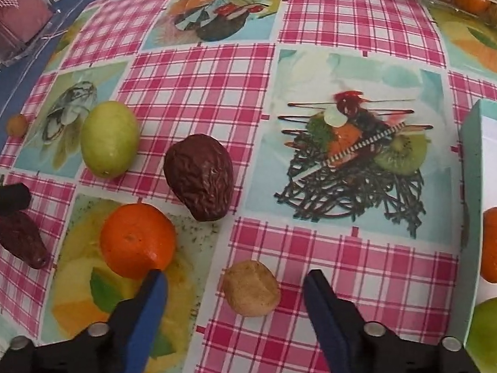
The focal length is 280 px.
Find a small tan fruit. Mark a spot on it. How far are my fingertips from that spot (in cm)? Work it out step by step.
Where the fingertips would meet: at (235, 280), depth ≈ 12.9 cm
Small tan fruit: at (251, 287), depth ≈ 11.2 cm
Ahead = object depth - fingertip depth = 11.2 - 12.9 = -1.7 cm
Right of the fingertips ≈ 0.6 cm
Down from the fingertips ≈ -0.2 cm
Straight-line distance = sqrt(ahead^2 + right^2 + down^2) = sqrt((-1.7)^2 + 0.6^2 + (-0.2)^2) = 1.8 cm
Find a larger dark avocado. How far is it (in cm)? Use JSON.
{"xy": [200, 176], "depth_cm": 12.8}
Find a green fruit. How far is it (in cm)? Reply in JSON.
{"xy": [109, 140], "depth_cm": 14.6}
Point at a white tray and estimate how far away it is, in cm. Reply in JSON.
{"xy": [472, 162], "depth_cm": 10.1}
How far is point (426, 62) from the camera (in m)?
0.139
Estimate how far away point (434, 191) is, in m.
0.121
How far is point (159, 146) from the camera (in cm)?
17.3
